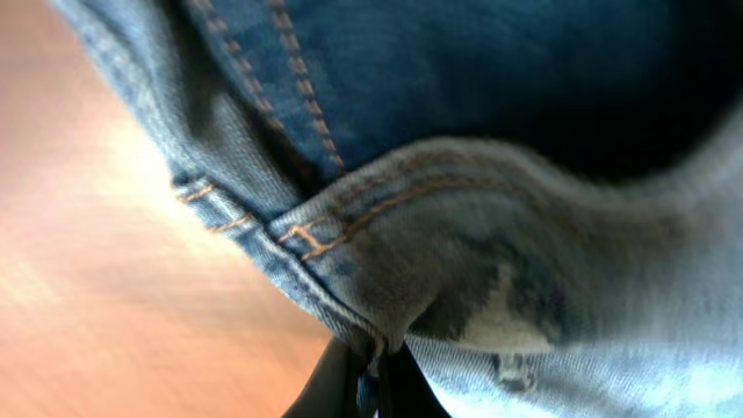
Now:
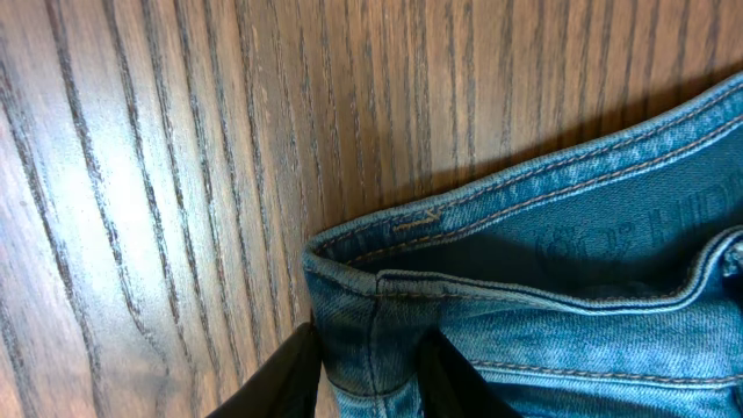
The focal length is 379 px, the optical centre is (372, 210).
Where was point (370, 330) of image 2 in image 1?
moved
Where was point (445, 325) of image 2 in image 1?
moved
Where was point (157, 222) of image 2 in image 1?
out of view
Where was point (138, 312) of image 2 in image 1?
out of view
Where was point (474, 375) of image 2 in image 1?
on the gripper
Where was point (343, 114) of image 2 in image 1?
out of view
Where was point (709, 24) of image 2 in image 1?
out of view
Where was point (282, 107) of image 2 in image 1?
out of view
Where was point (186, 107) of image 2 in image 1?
out of view
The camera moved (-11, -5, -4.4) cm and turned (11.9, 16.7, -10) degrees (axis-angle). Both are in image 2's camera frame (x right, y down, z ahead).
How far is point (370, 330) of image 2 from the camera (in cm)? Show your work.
In image 1: it moved, so can't triangulate
Depth by eye ≈ 8.4 cm
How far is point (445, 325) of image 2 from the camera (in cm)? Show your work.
In image 1: it moved, so can't triangulate
Depth by eye ≈ 9.0 cm
